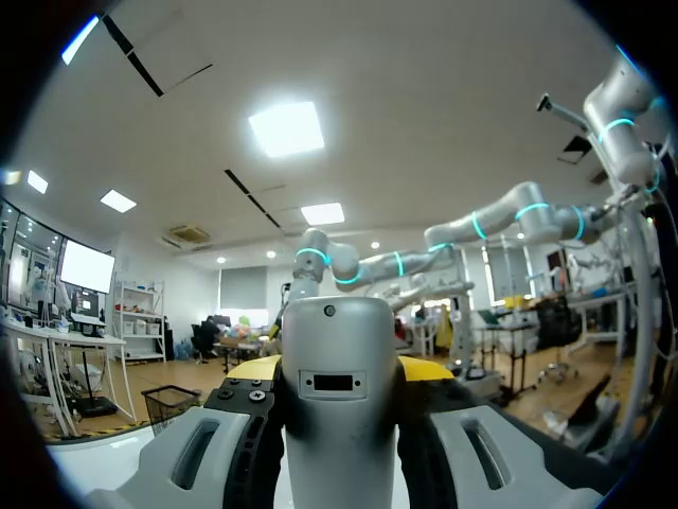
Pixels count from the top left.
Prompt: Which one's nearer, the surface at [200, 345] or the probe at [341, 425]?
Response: the probe at [341, 425]

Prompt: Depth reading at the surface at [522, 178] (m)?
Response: 2.45 m or so.

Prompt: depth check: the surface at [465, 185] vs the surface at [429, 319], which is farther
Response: The surface at [429, 319] sits farther back.

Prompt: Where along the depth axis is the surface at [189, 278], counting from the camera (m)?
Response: Close to 4.63 m.

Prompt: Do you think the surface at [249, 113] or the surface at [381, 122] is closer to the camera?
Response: Should be the surface at [249, 113].

